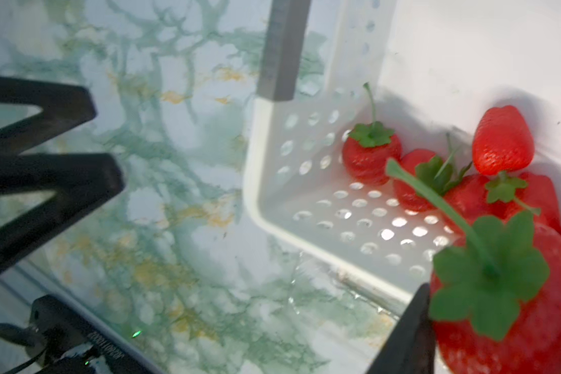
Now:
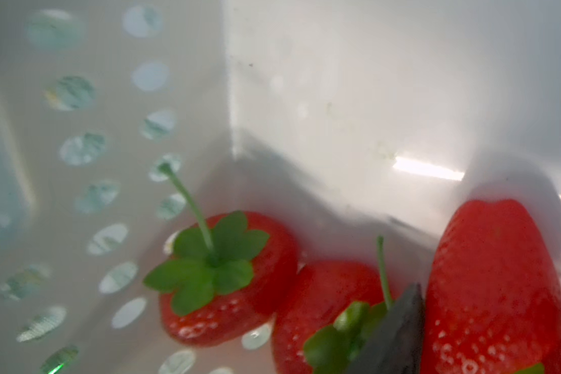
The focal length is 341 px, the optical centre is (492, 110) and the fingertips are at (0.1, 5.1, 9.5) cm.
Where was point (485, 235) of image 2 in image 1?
[501, 117]
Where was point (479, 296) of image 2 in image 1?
[500, 137]
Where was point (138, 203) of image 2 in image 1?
[345, 105]
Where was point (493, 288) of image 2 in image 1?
[506, 135]
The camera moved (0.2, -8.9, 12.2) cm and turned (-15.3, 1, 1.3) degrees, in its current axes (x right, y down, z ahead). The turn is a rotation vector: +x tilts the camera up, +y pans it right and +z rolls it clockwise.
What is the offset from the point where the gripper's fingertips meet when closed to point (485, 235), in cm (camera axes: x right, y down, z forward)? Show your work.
In image 1: (501, 117)
Lens distortion: small
With the camera's turn undone = (501, 117) rotated by (15.3, -1, -1.3) degrees = (494, 24)
Shift in y = 24 − 235 = -211 px
Pixels from centre = 24 − 110 = -86 px
Depth = (focal length × move down − pixels from centre × move ahead) ÷ shift = (341 × (-8.9) − (-86) × 12.2) ÷ (-211) = (-3034.9 − (-1049.2)) ÷ (-211) = -1985.7 ÷ (-211) = 9.4 cm
Right of the camera ≈ -0.2 cm
Down from the camera ≈ 3.2 cm
From the fingertips = (right, down, depth) − fingertips = (-0.2, 3.2, 9.4) − (0.1, 5.1, 9.5) = (-0.3, -1.9, -0.1) cm
Would closing now pinch that exact spot? maybe
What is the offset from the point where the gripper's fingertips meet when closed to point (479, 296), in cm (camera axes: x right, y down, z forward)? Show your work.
In image 1: (500, 137)
Lens distortion: small
With the camera's turn undone = (500, 137) rotated by (15.3, -1, -1.3) degrees = (494, 45)
Shift in y = 45 − 296 = -251 px
Pixels from centre = 45 − 110 = -65 px
Depth = (focal length × move down − pixels from centre × move ahead) ÷ shift = (341 × (-8.9) − (-65) × 12.2) ÷ (-251) = (-3034.9 − (-793)) ÷ (-251) = -2241.9 ÷ (-251) = 8.9 cm
Right of the camera ≈ -0.3 cm
Down from the camera ≈ 4.5 cm
From the fingertips = (right, down, depth) − fingertips = (-0.3, 4.5, 8.9) − (0.1, 5.1, 9.5) = (-0.4, -0.6, -0.6) cm
Would closing now pinch that exact spot? yes
